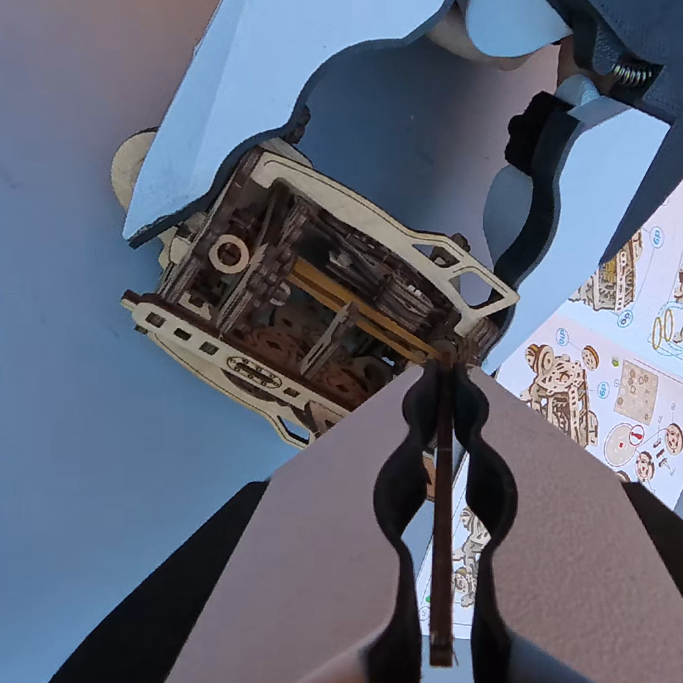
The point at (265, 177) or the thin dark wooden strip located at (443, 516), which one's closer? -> The thin dark wooden strip located at (443, 516) is the nearer one.
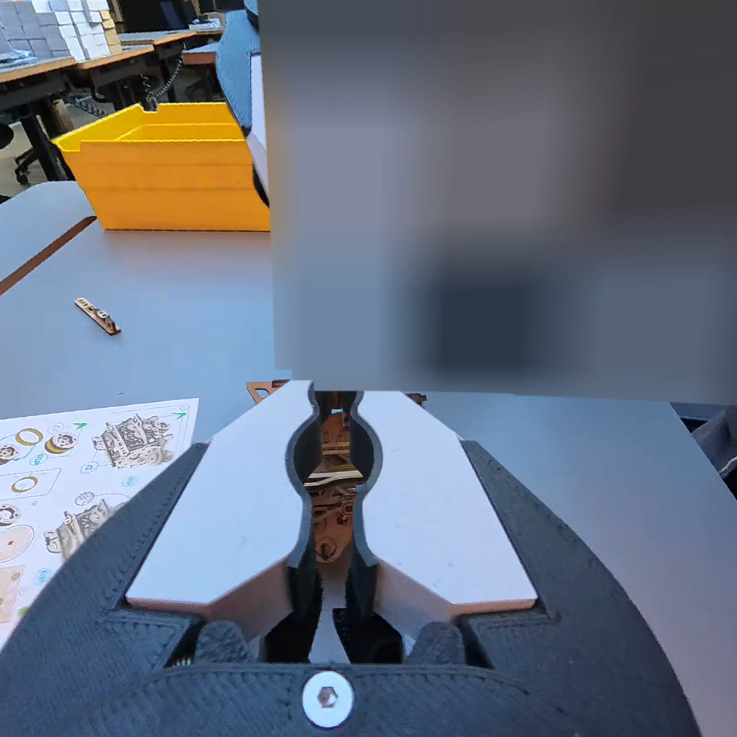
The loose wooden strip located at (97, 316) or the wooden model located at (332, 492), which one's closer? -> The wooden model is the nearer one.
